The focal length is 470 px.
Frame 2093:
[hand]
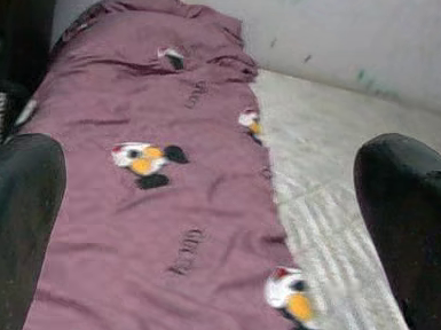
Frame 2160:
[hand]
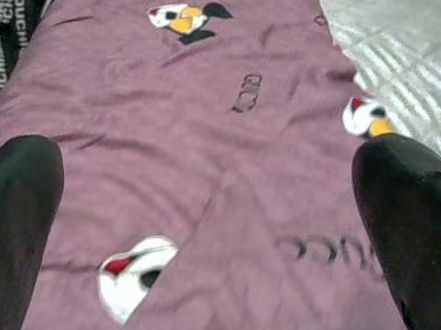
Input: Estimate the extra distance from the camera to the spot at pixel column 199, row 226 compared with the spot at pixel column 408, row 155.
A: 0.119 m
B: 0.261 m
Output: B
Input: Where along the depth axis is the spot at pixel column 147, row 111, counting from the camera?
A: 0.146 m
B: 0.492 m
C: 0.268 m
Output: B
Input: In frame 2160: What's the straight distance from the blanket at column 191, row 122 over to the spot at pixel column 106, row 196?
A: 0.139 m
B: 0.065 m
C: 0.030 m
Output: A
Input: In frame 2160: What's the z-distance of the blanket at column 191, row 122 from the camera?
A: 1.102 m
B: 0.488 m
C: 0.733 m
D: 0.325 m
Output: B
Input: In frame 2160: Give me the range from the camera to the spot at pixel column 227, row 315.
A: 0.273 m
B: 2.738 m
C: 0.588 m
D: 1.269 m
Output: A
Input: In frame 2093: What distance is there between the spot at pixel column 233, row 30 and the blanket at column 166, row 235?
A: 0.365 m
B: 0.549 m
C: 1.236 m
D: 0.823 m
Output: D
